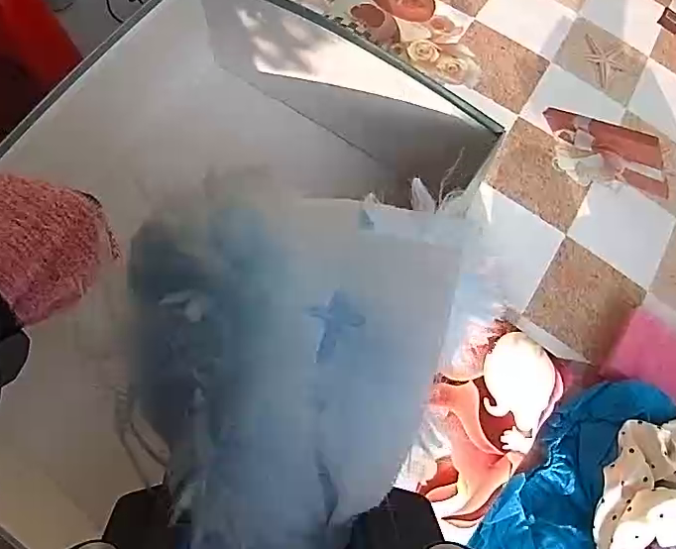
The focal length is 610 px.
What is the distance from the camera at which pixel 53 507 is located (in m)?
0.30

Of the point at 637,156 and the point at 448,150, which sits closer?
the point at 448,150

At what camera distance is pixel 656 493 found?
246 millimetres

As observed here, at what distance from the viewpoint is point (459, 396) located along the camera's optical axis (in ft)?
0.88

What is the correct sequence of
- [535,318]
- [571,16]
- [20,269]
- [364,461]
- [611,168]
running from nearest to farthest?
[364,461], [20,269], [535,318], [611,168], [571,16]

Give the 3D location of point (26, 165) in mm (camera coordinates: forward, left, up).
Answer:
(298, 167, 60)

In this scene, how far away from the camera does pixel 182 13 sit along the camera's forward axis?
0.34m

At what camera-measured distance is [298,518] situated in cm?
9.2

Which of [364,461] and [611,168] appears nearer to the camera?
[364,461]

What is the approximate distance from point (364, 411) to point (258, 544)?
1.10 inches

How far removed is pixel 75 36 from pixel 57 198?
3.758ft

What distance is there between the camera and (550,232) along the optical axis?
0.37 meters

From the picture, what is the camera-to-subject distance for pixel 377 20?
426mm

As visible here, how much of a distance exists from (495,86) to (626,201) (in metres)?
0.12

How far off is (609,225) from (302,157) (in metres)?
0.20

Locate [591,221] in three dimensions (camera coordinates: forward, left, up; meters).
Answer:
(0.373, -0.164, 0.034)

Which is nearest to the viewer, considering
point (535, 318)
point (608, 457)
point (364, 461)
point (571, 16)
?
point (364, 461)

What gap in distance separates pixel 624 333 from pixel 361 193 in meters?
0.18

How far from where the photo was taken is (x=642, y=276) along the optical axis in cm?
36.2

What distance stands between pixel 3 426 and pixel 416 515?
0.31 m

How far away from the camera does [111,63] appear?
31.1 centimetres

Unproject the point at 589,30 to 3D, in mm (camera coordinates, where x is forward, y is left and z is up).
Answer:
(428, -201, 190)

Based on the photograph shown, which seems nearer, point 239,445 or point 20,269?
point 239,445
